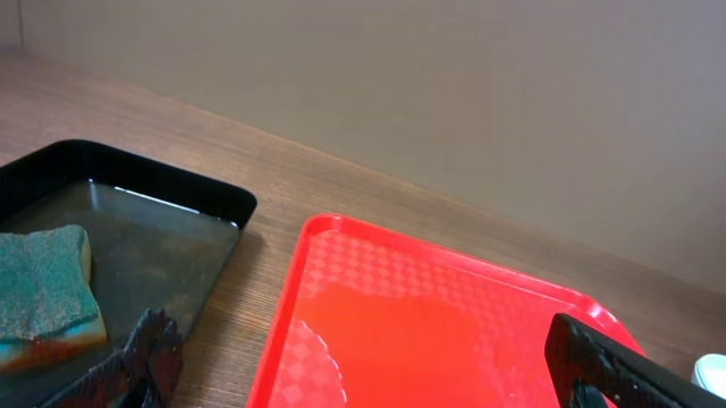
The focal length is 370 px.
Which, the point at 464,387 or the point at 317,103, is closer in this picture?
the point at 464,387

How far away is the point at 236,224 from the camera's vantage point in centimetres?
37.4

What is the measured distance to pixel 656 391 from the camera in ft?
0.20

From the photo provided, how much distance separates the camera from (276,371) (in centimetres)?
26.0

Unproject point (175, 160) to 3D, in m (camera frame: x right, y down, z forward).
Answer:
(-0.226, -0.053, 0.440)

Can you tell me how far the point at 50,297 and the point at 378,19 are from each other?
477mm

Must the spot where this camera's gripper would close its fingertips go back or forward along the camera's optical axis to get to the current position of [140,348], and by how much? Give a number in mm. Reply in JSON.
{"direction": "back", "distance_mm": 17}

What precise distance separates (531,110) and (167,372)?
0.60 metres

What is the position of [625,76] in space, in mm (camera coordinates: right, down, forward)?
(385, -189, 536)

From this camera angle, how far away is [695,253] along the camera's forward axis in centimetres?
68.9

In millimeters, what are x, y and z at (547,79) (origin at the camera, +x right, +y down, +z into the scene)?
(272, -186, 543)

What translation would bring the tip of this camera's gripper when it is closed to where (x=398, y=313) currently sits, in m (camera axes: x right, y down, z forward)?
(0.035, 0.071, 0.259)

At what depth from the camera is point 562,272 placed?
0.55 meters

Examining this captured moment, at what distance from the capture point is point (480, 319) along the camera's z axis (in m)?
0.39

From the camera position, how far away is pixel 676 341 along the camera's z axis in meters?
0.49

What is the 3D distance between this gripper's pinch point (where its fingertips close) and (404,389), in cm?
22.3

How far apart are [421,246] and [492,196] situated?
25.9cm

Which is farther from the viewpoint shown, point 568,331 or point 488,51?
point 488,51

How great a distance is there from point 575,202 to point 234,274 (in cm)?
58.5

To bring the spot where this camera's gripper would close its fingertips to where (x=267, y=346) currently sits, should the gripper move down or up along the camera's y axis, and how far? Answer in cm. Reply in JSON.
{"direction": "down", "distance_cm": 6.6}

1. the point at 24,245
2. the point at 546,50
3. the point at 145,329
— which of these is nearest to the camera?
the point at 145,329

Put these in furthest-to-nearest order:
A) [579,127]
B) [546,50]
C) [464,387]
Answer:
[579,127], [546,50], [464,387]

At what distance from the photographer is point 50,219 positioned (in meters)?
0.30

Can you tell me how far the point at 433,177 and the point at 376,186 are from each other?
0.12 m

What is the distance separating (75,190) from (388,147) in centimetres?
41.5

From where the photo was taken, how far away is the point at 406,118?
58.0cm
